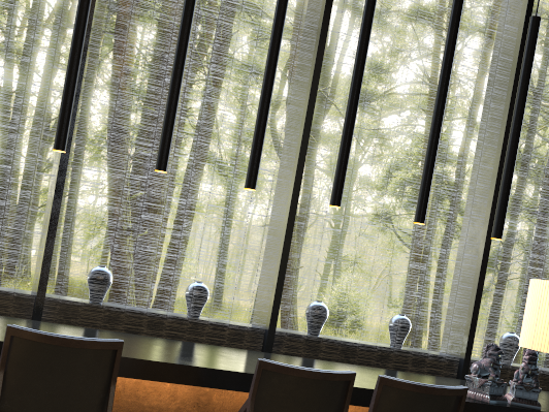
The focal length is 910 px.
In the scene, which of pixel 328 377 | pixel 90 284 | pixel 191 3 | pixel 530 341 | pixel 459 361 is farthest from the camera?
pixel 459 361

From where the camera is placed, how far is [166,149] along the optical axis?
4.49 metres

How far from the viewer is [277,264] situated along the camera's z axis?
600 centimetres

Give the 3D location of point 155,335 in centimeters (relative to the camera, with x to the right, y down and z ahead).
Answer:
(-76, 82, 573)

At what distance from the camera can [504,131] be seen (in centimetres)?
654

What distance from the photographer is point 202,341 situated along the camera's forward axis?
5.84m

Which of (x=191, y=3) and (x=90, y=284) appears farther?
(x=90, y=284)

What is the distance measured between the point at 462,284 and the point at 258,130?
250cm

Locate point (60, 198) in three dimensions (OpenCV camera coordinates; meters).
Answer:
(-1.28, -0.04, 5.48)

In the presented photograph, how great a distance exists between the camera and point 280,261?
5958 mm

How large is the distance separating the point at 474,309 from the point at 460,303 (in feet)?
0.58

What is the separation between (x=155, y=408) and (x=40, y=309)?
1332mm

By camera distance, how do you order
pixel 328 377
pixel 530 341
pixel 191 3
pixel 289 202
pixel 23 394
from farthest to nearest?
pixel 289 202
pixel 191 3
pixel 328 377
pixel 23 394
pixel 530 341

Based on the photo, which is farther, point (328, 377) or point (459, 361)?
point (459, 361)

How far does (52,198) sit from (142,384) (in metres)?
1.59

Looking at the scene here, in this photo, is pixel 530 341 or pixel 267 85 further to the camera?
pixel 267 85

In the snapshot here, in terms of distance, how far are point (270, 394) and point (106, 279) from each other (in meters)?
2.12

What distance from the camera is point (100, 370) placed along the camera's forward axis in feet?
11.8

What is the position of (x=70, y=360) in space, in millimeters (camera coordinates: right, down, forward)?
(-800, 607, 3538)

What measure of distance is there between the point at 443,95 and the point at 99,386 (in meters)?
2.51

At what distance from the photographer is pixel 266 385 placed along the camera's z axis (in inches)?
151

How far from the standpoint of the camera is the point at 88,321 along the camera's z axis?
559cm

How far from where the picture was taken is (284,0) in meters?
4.70
